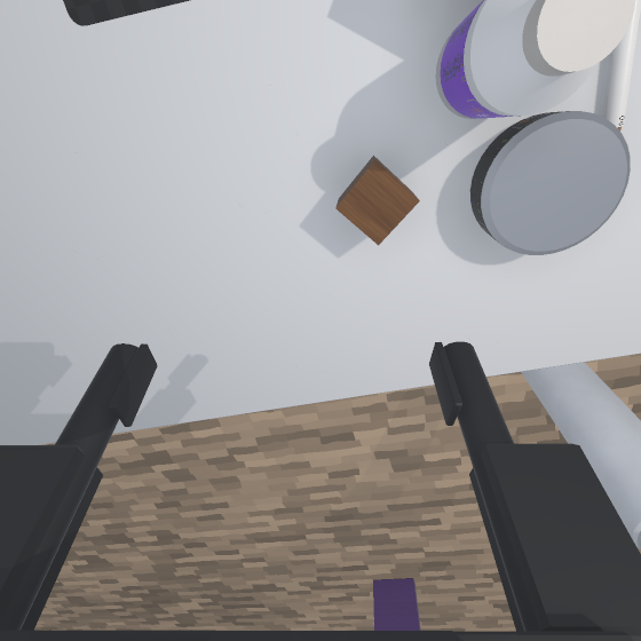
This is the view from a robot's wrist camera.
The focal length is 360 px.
camera-to-pen seen at column 622, row 72 distance (centimeters) ... 21.3
Distance (the bottle seen at column 527, row 54, pixel column 224, row 378) (centimeters) ... 32.5
range to the cube seen at column 377, row 200 (centimeters) ... 23.3
estimated 3D distance, the pen seen at column 622, row 72 to the cube seen at column 377, row 200 (centimeters) ... 15.8
pixel column 292, row 498 observed depth (centimeters) ... 150.7
the bottle seen at column 527, row 54 range from camera (centimeters) ... 13.7
the can seen at column 550, row 181 observed depth (centimeters) ... 22.1
pixel column 411, row 401 distance to camera (centimeters) ... 121.2
